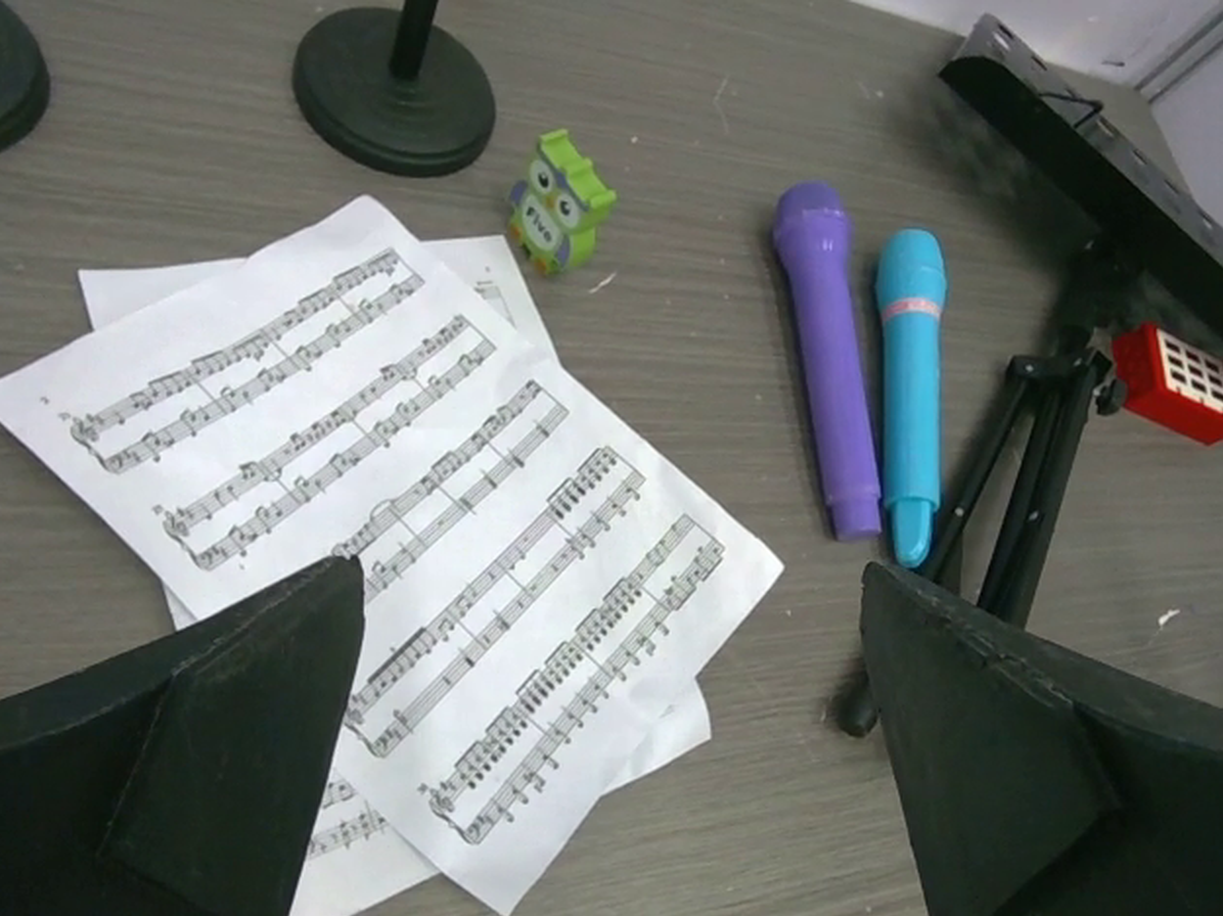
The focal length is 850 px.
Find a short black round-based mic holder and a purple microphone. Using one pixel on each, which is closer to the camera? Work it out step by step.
Short black round-based mic holder: pixel (390, 83), depth ≈ 46.2 cm
Purple microphone: pixel (811, 224), depth ≈ 52.2 cm
Compare the depths: 46.2 < 52.2
Answer: short black round-based mic holder
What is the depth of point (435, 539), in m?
0.391
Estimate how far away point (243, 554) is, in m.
0.349
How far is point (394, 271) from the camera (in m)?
0.435
